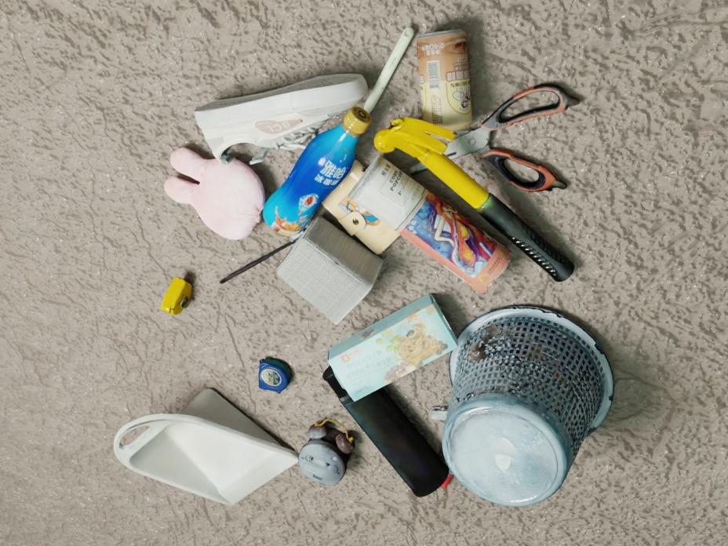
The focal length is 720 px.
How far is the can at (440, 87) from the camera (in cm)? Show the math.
Edges: (447, 30), (456, 132)
True size across the line of sight ≈ 12.1 cm
Size in the image = √((456 − 447)² + (132 − 30)²) = 102 px
Depth = focal length × true size / size in the image = 720 × 12.1 / 102 = 85.4 cm
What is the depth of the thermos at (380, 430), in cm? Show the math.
Edges: (330, 367), (431, 493)
True size across the line of sight ≈ 24.7 cm
Size in the image = √((431 − 330)² + (493 − 367)²) = 161 px
Depth = focal length × true size / size in the image = 720 × 24.7 / 161 = 110.5 cm
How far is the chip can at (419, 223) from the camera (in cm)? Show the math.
Edges: (361, 175), (500, 274)
True size across the line of sight ≈ 21.9 cm
Size in the image = √((500 − 361)² + (274 − 175)²) = 171 px
Depth = focal length × true size / size in the image = 720 × 21.9 / 171 = 92.2 cm
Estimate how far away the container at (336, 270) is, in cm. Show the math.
Edges: (295, 241), (365, 297)
True size across the line of sight ≈ 12.4 cm
Size in the image = √((365 − 295)² + (297 − 241)²) = 90 px
Depth = focal length × true size / size in the image = 720 × 12.4 / 90 = 99.2 cm
